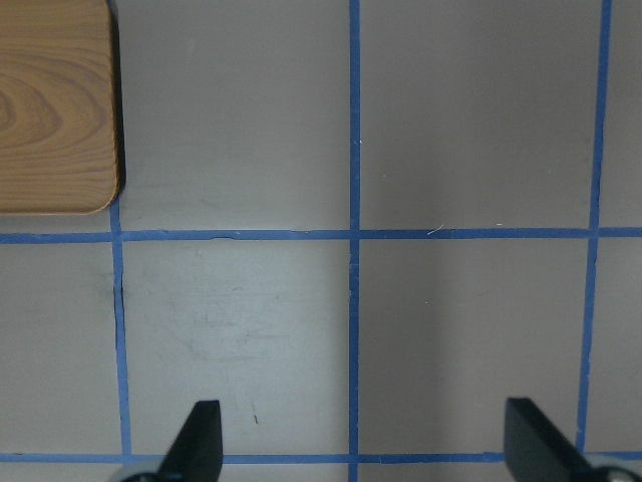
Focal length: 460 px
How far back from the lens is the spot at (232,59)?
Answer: ~452 mm
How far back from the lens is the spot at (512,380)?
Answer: ~484 mm
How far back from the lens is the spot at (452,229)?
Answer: ~468 mm
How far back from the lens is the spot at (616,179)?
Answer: ~462 mm
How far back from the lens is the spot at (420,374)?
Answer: ~483 mm
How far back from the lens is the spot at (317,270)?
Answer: ~473 mm
